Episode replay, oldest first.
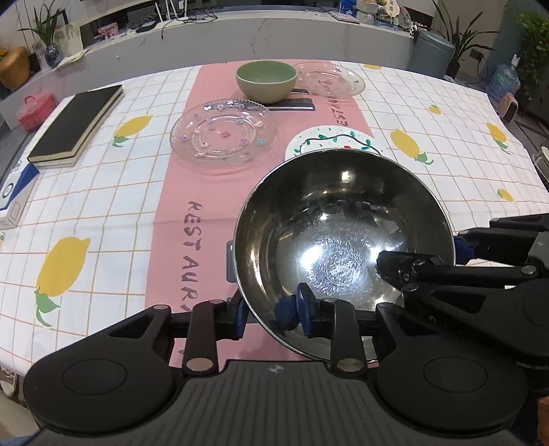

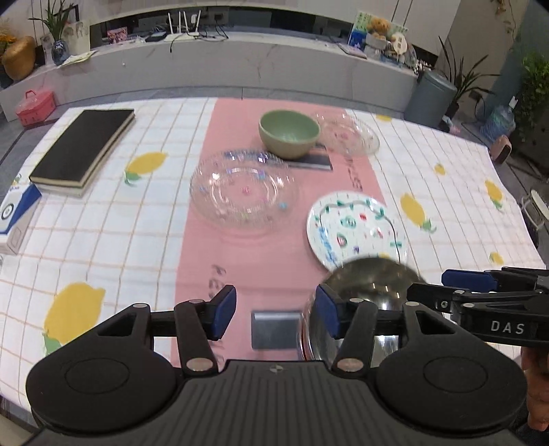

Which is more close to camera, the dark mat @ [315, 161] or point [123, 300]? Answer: point [123, 300]
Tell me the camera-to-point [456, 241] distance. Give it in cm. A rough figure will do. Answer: 37
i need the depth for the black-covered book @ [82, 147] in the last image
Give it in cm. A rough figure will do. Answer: 34
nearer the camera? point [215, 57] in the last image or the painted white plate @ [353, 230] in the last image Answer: painted white plate @ [353, 230] in the last image
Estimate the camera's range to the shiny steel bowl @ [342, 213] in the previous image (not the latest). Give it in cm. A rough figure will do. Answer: 18
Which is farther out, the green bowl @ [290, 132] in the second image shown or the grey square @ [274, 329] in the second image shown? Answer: green bowl
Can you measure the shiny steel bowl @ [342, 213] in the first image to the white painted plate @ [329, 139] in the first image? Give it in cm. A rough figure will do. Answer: 20
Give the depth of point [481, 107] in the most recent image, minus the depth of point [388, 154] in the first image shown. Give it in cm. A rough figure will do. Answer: 128
